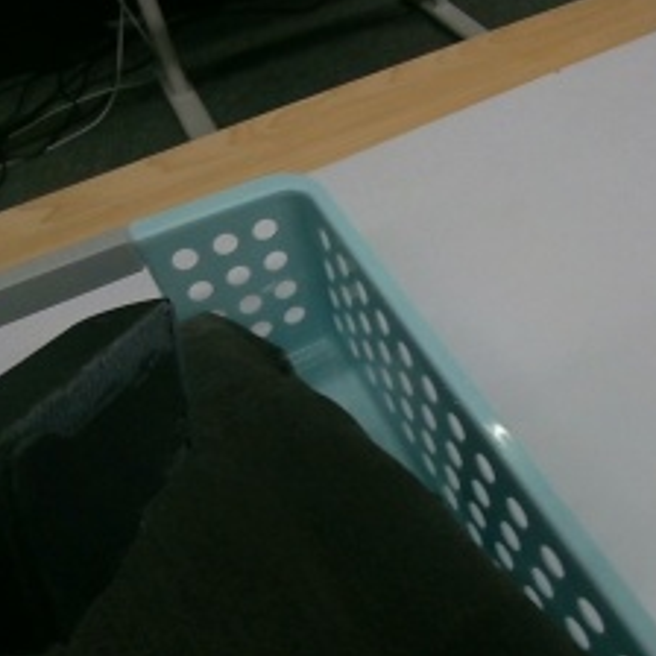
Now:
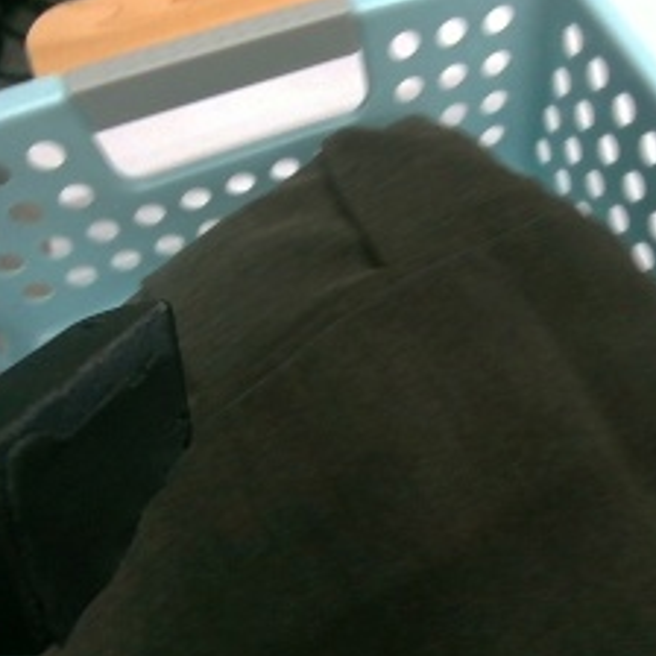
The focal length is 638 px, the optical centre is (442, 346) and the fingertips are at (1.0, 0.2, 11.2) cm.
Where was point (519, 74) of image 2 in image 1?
[300, 267]
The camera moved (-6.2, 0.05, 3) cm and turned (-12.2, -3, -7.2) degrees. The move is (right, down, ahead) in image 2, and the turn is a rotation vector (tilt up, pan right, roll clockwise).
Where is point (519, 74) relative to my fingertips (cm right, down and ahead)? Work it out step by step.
Match in image 1: (300, 267)
Lens distortion: small
Without the rotation = (300, 267) rotated by (12.2, 3, 7.2) degrees = (348, 109)
Shift in x = 348 - 519 = -171 px
Pixels from centre = 348 - 442 = -94 px
Depth = (focal length * move right - pixels from centre * move ahead) / shift = (638 * (-6.2) - (-94) * 3) / (-171) = (-3955.6 - (-282)) / (-171) = -3673.6 / (-171) = 21.5 cm
Right of the camera = (x - centre x) * depth / focal length = (519 - 442) * 21.5 / 638 = 2.6 cm
Down from the camera = (y - centre y) * depth / focal length = (74 - 346) * 21.5 / 638 = -9.2 cm
From the fingertips = (right, down, depth) - fingertips = (2.6, -9.2, 21.5) - (1.0, 0.2, 11.2) = (1.6, -9.4, 10.3) cm
Between the fingers? no
